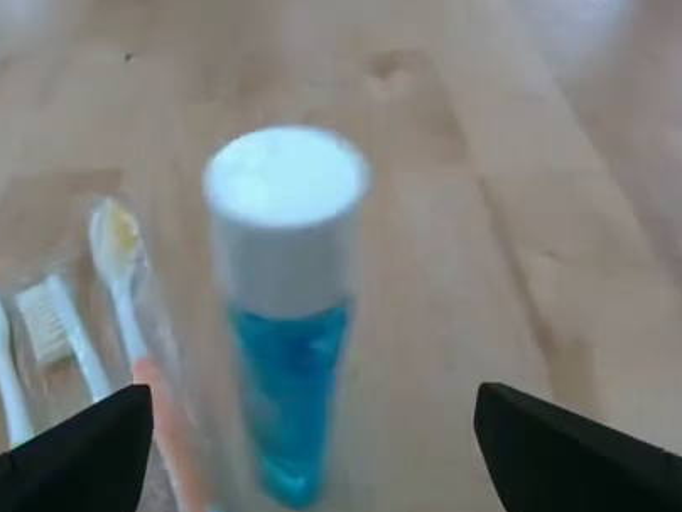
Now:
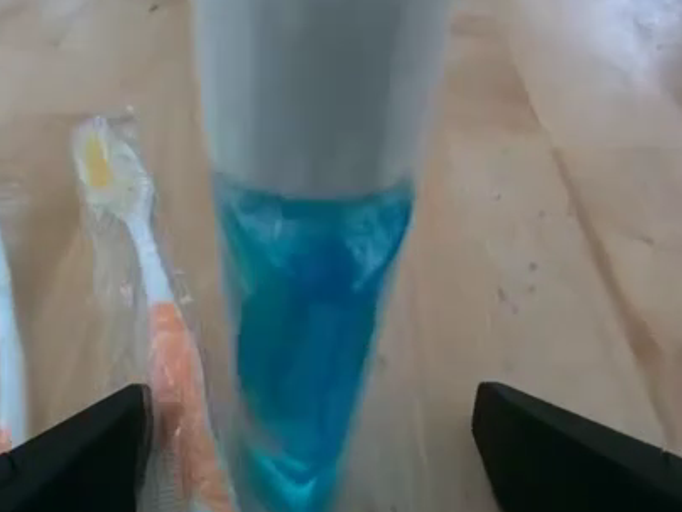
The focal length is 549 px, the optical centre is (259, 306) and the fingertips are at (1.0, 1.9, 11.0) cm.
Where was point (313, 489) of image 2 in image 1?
[304, 481]
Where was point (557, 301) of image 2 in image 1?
[483, 312]
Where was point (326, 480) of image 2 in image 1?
[314, 476]
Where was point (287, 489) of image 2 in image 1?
[285, 479]
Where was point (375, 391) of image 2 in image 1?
[349, 396]
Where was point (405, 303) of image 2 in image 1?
[366, 321]
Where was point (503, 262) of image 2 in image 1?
[439, 279]
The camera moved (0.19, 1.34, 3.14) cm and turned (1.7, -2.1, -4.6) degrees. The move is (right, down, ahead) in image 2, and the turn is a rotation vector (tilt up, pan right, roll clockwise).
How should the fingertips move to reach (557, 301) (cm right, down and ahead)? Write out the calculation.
In image 1: (483, 312)
Lens distortion: small
With the camera's turn undone = (483, 312) rotated by (-1.7, 2.1, 4.6) degrees = (505, 348)
Disparity in x = 505 - 557 = -52 px
Pixels from centre = 505 - 259 = 246 px
Depth = (focal length × move right - pixels from centre × move ahead) / disparity = (549 × 0.19 - 246 × 3.14) / (-52) = (104.31 - 772.44) / (-52) = -668.13 / (-52) = 12.8 cm
Right of the camera = (x - centre x) × depth / focal length = (557 - 259) × 12.8 / 549 = 6.9 cm
Down from the camera = (y - centre y) × depth / focal length = (301 - 306) × 12.8 / 549 = -0.1 cm
Offset = (right, down, depth) - fingertips = (6.9, -0.1, 12.8) - (1.0, 1.9, 11.0) = (5.9, -2.0, 1.8) cm
Between the fingers? no
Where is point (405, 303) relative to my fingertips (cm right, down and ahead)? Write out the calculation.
In image 1: (366, 321)
Lens distortion: small
With the camera's turn undone = (366, 321) rotated by (-1.7, 2.1, 4.6) degrees = (385, 347)
Disparity in y = 347 - 303 = 44 px
Pixels from centre = 347 - 306 = 41 px
Depth = (focal length × move down - pixels from centre × move ahead) / disparity = (549 × 1.34 - 41 × 3.14) / 44 = (735.66 - 128.74) / 44 = 606.92 / 44 = 13.8 cm
Right of the camera = (x - centre x) × depth / focal length = (405 - 259) × 13.8 / 549 = 3.7 cm
Down from the camera = (y - centre y) × depth / focal length = (303 - 306) × 13.8 / 549 = -0.1 cm
Offset = (right, down, depth) - fingertips = (3.7, -0.1, 13.8) - (1.0, 1.9, 11.0) = (2.7, -2.0, 2.8) cm
Between the fingers? no
